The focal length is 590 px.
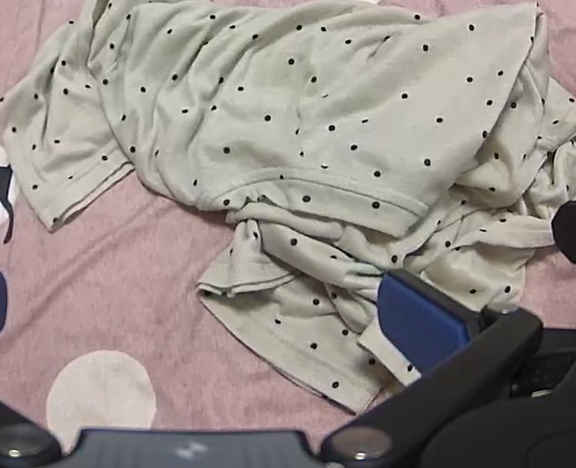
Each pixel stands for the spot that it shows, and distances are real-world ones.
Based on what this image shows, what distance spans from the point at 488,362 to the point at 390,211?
0.255m

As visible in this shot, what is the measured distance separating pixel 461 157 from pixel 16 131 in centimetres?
31.4

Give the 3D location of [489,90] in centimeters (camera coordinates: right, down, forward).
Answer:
(13.3, -8.7, 35.2)

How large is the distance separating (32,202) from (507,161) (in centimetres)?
32.6

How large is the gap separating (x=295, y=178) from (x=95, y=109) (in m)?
0.170

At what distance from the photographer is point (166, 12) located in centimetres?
39.4

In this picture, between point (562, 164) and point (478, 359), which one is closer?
point (478, 359)

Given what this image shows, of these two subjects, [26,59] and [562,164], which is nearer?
[562,164]

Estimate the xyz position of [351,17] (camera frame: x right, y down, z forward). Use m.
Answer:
(0.050, -0.157, 0.406)

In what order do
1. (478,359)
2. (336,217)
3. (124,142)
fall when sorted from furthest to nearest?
(124,142) > (336,217) > (478,359)

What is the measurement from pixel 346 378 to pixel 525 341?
255 millimetres

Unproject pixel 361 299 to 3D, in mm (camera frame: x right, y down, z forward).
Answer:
(45, 40, 346)

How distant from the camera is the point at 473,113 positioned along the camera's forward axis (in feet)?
1.145

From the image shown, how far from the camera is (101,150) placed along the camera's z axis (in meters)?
0.399

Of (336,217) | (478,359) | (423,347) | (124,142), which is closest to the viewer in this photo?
(478,359)

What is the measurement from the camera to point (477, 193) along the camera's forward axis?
0.374 meters

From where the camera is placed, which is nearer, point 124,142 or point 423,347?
point 423,347

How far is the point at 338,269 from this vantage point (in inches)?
13.41

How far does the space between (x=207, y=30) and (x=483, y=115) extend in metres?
0.204

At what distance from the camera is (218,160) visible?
375mm

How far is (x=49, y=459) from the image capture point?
59 mm

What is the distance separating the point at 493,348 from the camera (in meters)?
0.092

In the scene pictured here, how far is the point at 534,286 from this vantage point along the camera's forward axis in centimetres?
36.3
